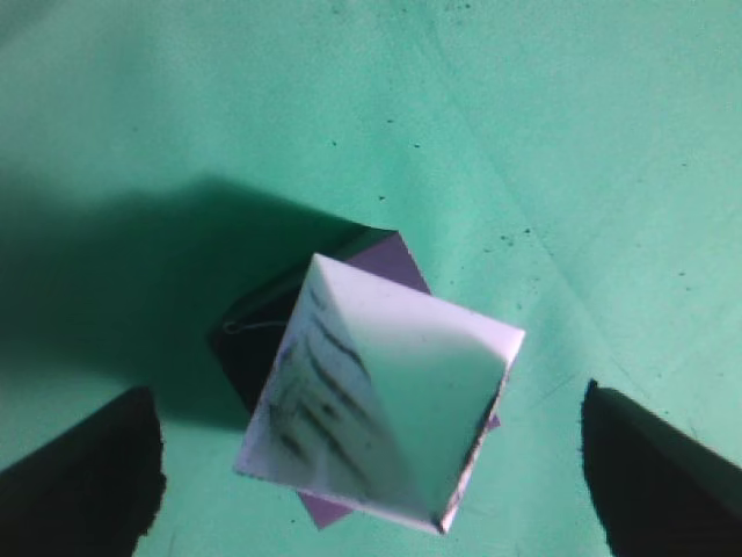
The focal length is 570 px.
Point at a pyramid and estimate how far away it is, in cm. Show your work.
Position in the image: (383, 396)
Edges: (341, 505), (421, 292)
Apparent span = √((421 - 341)² + (505 - 292)²) = 228 px
Real span ≈ 4.9 cm
Depth = focal length × real span / apparent span = 570 × 4.9 / 228 = 12.2 cm
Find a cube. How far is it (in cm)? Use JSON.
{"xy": [249, 337], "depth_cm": 16.1}
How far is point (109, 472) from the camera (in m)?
0.095
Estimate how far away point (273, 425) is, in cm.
12.4
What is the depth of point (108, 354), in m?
0.217
